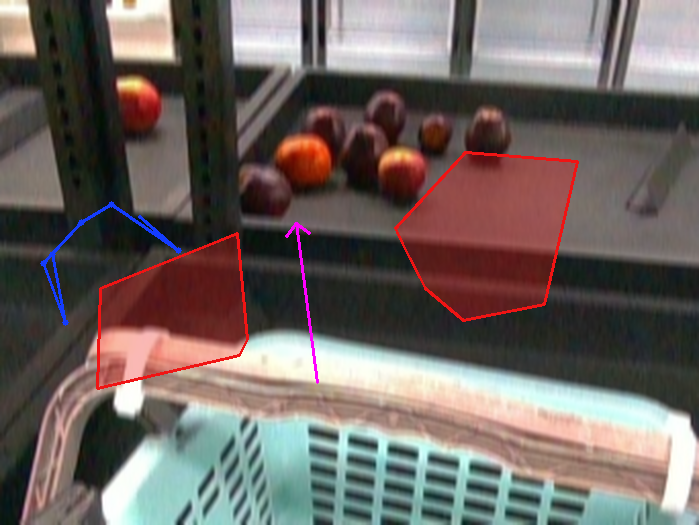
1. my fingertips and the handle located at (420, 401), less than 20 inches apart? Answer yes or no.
Yes
